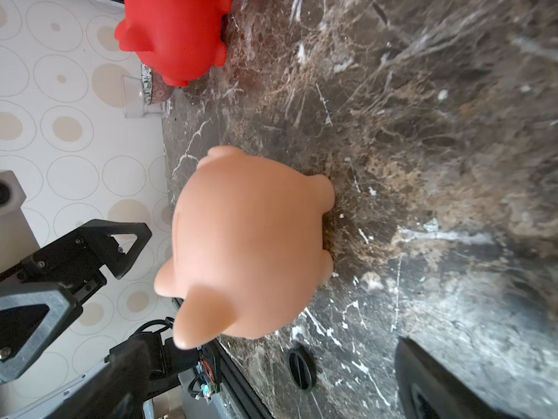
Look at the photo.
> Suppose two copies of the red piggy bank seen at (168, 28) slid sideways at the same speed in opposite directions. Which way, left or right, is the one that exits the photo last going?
right
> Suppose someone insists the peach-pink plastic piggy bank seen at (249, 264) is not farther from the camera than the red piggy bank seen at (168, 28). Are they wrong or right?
right
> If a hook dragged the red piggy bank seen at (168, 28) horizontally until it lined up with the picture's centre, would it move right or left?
right
